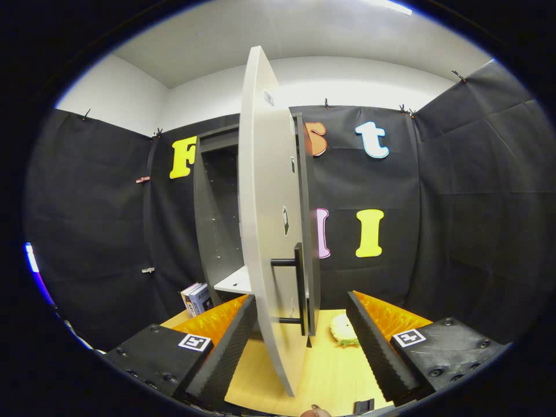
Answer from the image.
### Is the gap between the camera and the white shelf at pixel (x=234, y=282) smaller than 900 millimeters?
yes

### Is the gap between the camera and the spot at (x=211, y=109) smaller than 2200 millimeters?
yes

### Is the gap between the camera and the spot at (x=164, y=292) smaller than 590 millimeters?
no

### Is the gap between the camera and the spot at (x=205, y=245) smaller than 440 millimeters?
no

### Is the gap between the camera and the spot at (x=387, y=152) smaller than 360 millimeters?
no

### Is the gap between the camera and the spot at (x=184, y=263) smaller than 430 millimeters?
no

